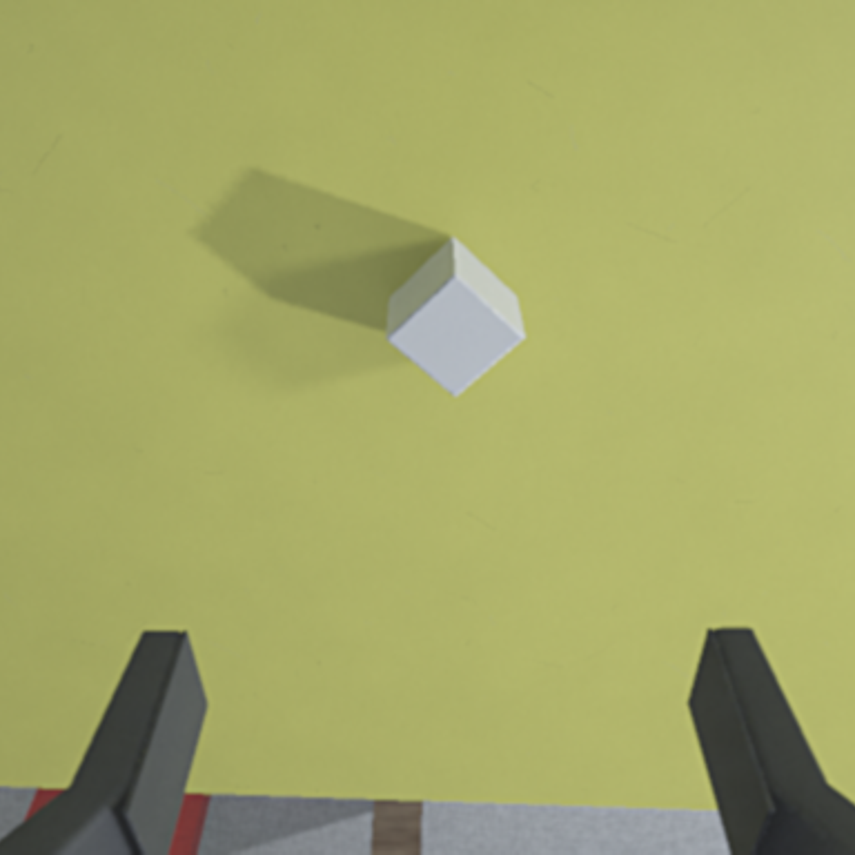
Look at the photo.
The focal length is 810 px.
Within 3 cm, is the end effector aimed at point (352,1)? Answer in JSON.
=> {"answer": false}
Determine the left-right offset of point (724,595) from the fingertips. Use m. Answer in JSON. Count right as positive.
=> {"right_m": 0.110}
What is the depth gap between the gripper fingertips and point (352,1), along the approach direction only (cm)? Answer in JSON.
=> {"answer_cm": 13.8}
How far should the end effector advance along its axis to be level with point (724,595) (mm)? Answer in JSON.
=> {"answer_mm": 134}
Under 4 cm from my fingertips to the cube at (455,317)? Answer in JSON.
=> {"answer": false}
